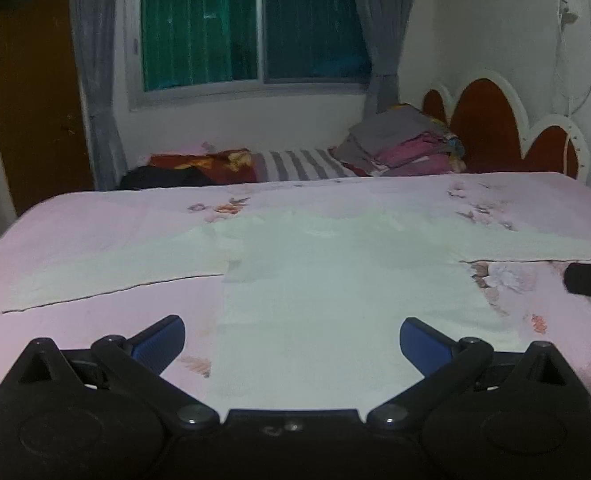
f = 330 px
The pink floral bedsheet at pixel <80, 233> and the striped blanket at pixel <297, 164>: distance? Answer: 144.8 centimeters
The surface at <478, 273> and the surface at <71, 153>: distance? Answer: 235.8 centimeters
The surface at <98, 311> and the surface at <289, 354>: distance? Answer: 26.7 centimeters
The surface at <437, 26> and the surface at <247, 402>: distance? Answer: 245.9 centimeters
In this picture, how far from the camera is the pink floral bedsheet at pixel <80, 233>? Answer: 56.3 centimeters
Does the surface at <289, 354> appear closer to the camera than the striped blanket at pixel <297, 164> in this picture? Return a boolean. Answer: true
